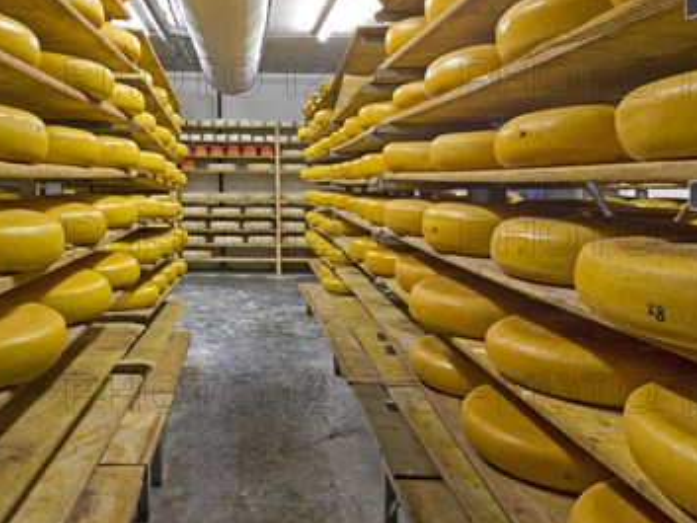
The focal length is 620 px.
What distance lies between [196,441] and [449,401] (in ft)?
4.78

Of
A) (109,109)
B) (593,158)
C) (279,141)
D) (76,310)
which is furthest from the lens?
(279,141)

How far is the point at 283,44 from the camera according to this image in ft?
28.3

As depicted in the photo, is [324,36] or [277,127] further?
[277,127]

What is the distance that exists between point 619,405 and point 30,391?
183 cm

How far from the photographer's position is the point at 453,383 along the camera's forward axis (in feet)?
7.81

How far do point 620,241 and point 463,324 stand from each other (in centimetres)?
92

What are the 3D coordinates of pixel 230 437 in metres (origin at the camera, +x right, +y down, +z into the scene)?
(-0.64, 0.94, 3.21)

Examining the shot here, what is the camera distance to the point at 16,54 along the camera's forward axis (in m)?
1.69

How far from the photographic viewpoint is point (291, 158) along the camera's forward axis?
31.4 feet

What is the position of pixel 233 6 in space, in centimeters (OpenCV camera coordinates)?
(-79, -172, 419)

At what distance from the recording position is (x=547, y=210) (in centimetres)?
236

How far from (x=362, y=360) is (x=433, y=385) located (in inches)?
50.2

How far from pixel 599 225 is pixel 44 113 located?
228cm

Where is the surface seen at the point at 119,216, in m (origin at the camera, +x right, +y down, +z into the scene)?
(-1.15, -0.23, 2.99)

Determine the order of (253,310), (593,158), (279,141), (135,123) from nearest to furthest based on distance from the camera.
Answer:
1. (593,158)
2. (135,123)
3. (253,310)
4. (279,141)

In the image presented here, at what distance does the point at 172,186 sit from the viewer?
6131 mm

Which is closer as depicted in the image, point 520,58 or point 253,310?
point 520,58

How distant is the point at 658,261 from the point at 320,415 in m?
2.72

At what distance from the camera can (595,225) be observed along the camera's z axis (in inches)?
67.4

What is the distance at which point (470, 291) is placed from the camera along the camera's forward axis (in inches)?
94.2

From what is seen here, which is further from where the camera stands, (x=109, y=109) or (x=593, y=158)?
(x=109, y=109)

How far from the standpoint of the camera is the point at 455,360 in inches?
96.3
